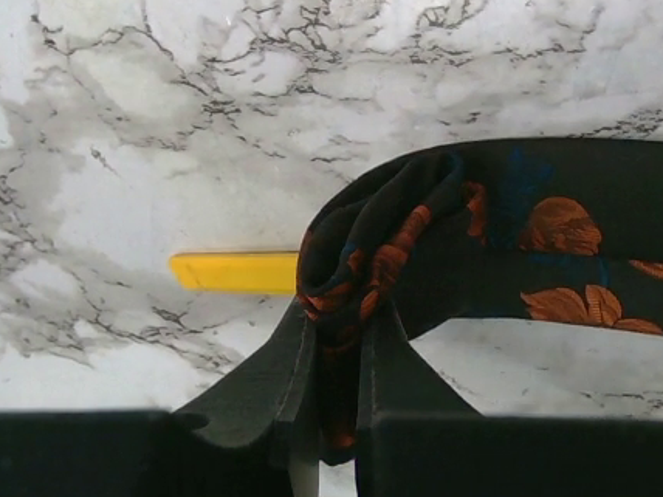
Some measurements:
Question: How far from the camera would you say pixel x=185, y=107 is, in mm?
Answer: 212

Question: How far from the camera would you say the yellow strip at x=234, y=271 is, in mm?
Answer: 216

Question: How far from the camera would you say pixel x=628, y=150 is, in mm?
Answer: 143

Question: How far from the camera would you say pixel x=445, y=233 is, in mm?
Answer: 147

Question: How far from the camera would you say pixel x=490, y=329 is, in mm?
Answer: 187

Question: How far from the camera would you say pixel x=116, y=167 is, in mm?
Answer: 236

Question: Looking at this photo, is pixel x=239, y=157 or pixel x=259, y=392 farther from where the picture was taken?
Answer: pixel x=239, y=157

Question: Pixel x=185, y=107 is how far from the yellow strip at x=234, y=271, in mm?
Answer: 59

